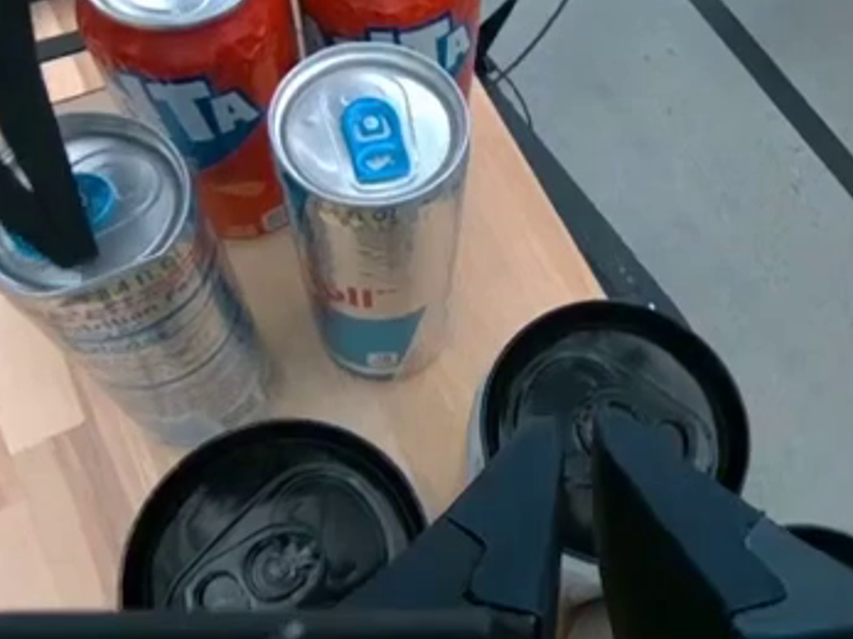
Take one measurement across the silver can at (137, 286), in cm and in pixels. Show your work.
Actual size ≈ 5.2 cm
Edge pixels: (65, 352), (208, 223)
Size in the image = √((208 - 65)² + (352 - 223)²) = 193 px
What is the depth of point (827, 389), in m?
1.433
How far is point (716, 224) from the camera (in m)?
1.559
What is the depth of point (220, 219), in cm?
31.5
